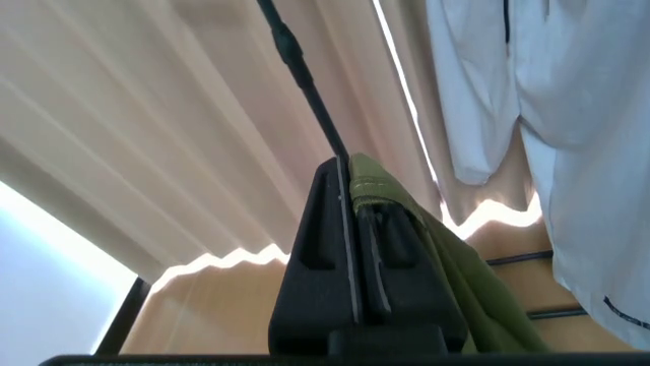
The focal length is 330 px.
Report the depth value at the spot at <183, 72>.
The depth is 79.9 centimeters.

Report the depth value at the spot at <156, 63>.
The depth is 78.9 centimeters.

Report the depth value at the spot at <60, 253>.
The depth is 123.8 centimeters.

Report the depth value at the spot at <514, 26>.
The depth is 40.8 centimeters.

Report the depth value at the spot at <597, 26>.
The depth is 32.2 centimeters.

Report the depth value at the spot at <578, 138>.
The depth is 44.4 centimeters.

